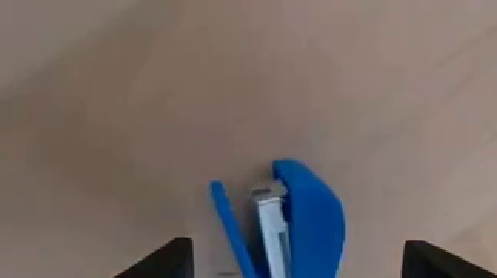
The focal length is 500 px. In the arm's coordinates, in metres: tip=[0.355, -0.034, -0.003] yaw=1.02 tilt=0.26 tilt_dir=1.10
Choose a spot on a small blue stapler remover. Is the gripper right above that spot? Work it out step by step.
Small blue stapler remover: pixel (291, 269)
Where the gripper would land: (304, 261)
Gap right in the picture ~ -0.003 m
Gap up in the picture ~ -0.002 m
Picture right, in the arm's axes = (cos(yaw), sin(yaw)) = (cos(1.02), sin(1.02)) = (0.523, 0.852)
Picture up, in the arm's axes = (-sin(yaw), cos(yaw)) = (-0.852, 0.523)
Move = gap right * picture right + gap up * picture up = -0.003 * (0.523, 0.852) + (-0.002) * (-0.852, 0.523) = (0.000, -0.004) m
Goal = tip + move = (0.355, -0.034) + (0.000, -0.004) = (0.355, -0.038) m
Length of the move = sqrt(0.000**2 + (-0.004)**2) = 0.004 m
Lined up (within 0.02 m)? 0.004 < 0.02, so yes
